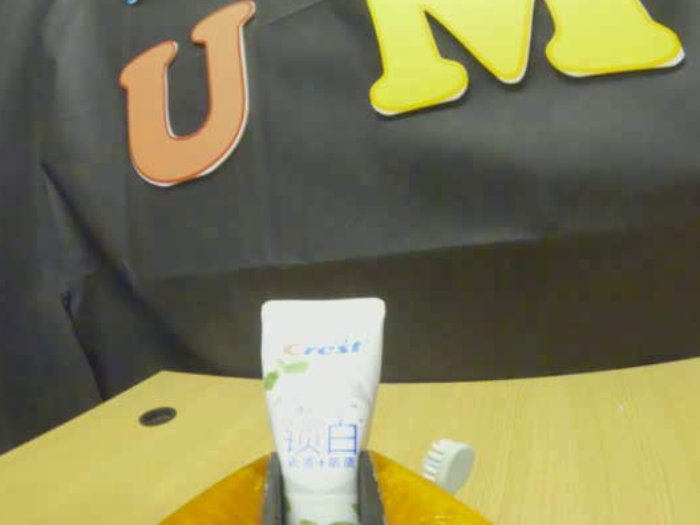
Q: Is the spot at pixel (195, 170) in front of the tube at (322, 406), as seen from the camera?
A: no
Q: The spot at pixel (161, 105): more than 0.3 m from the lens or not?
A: yes
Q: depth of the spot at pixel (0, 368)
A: 60.3 cm
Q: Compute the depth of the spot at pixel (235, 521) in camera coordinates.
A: 9.0 cm
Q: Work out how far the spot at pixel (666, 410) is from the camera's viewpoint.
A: 27.8 cm
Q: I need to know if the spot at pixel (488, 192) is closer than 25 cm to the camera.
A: no
